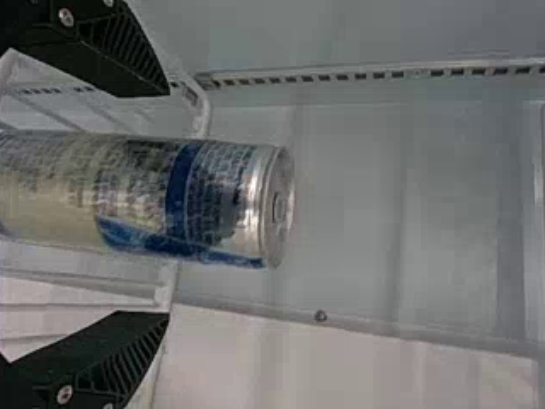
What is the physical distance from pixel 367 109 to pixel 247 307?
0.193 m

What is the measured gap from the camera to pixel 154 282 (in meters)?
0.313

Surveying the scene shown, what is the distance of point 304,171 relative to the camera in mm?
318

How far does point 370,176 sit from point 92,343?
22.7 centimetres

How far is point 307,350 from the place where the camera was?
10.44 inches

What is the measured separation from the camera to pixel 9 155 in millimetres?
163

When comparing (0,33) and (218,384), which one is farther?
(218,384)

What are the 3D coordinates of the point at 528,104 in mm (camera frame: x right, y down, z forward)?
(193, -75, 261)

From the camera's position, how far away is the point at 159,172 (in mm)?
144

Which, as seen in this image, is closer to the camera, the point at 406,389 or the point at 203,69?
the point at 406,389

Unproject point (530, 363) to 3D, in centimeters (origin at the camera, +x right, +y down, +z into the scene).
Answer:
(16.0, 9.9, 21.5)

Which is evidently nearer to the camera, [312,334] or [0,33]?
[0,33]

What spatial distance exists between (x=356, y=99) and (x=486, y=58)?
102mm

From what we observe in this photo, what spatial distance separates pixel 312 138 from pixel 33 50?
22.5cm

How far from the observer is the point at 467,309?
25.2 centimetres

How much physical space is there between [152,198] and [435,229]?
213 millimetres

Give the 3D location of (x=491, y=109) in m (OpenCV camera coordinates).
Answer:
(0.170, -0.074, 0.272)

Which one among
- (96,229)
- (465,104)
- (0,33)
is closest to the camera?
(0,33)

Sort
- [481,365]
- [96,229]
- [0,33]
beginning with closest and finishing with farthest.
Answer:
[0,33], [96,229], [481,365]

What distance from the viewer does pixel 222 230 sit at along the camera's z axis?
13.9 cm

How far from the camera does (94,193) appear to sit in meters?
0.149

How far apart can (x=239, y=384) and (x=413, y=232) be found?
173 mm

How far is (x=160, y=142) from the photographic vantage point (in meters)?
0.156
